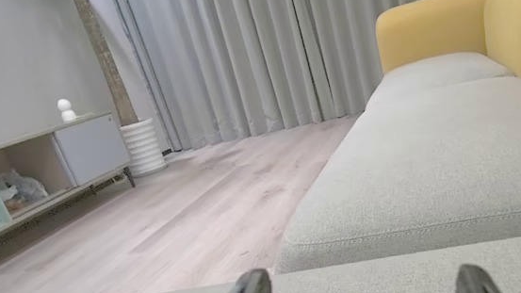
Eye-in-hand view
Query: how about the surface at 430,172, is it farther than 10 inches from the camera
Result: yep
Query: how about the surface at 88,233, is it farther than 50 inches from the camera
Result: yep
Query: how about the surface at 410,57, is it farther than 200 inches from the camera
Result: nope
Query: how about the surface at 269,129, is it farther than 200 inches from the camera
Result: nope
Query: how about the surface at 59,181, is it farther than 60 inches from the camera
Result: yep
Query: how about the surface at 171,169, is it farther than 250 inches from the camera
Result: nope
